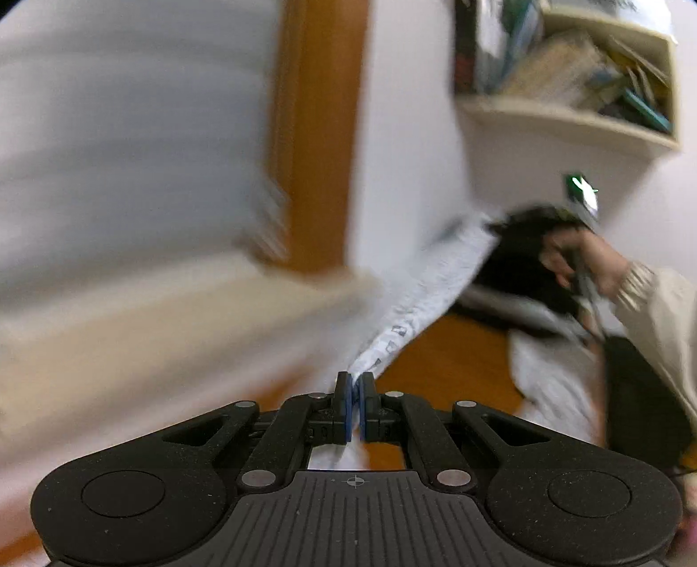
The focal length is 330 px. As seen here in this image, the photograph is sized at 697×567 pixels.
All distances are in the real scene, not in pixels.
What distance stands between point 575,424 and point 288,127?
0.517m

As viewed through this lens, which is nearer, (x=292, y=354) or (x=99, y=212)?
(x=99, y=212)

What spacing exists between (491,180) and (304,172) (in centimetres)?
67.1

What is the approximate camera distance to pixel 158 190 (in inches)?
11.66

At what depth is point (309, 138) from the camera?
372 mm

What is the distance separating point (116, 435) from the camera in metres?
0.236

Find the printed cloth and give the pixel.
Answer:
(431, 285)

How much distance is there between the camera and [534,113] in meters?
0.567

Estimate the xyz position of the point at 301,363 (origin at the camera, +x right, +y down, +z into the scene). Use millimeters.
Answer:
(-64, 108, 439)

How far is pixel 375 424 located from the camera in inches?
3.84

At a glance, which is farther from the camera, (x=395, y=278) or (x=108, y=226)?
(x=395, y=278)

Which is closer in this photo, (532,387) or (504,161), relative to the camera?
(532,387)

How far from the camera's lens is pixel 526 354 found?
48.1 centimetres

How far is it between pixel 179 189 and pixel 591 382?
0.630 metres

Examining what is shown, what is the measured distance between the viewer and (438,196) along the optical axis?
67.8 cm

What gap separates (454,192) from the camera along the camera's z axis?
75.2 cm

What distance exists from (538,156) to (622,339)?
547 millimetres

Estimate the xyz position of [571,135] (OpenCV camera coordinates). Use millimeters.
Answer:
(555, -380, 637)
